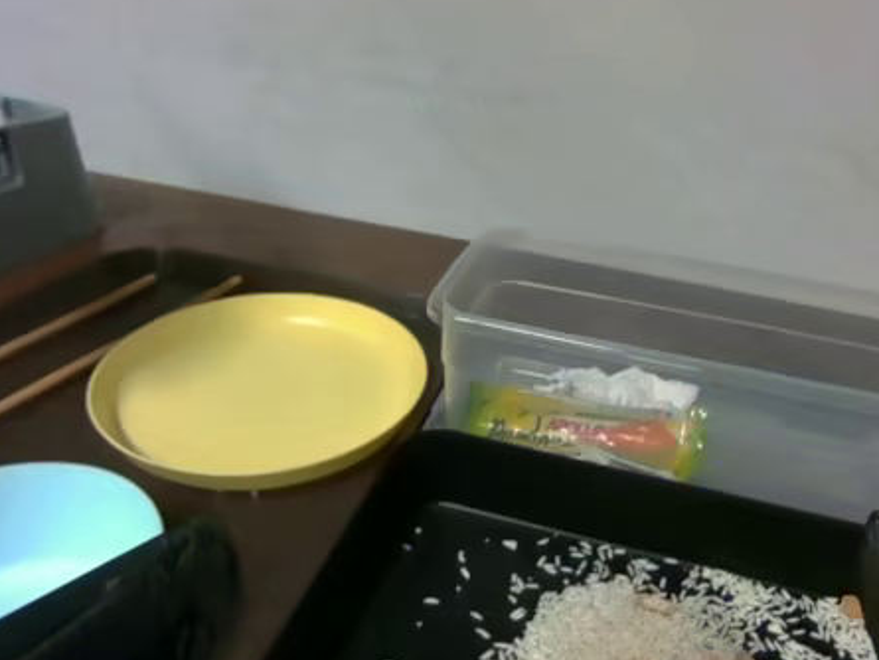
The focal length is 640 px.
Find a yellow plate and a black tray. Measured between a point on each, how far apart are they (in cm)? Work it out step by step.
Yellow plate: pixel (249, 394), depth ≈ 38.2 cm
Black tray: pixel (469, 489), depth ≈ 32.2 cm
Gap in the image plane ≈ 14.3 cm
Depth gap = 38.2 − 32.2 = 6.0 cm
Distance = √(gap in the image plane² + depth gap²) = √(14.3² + 6.0²) = 15.5 cm
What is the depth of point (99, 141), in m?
0.676
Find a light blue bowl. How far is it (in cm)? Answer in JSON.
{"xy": [12, 528], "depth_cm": 25.9}
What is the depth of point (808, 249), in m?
0.568
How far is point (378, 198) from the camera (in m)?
0.637
